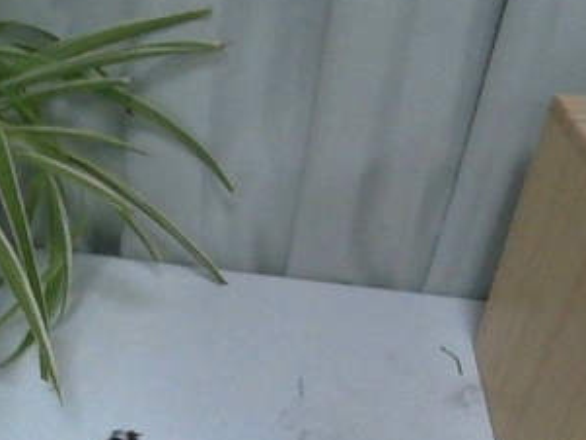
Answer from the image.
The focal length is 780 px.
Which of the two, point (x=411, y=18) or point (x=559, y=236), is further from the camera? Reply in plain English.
Point (x=411, y=18) is further.
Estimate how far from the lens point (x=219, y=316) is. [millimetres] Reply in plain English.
599 millimetres from the camera.
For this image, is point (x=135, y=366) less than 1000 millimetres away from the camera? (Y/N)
Y
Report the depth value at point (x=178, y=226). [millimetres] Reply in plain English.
The camera is 613 millimetres from point (x=178, y=226).
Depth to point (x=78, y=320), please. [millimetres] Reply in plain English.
Estimated at 568 millimetres.
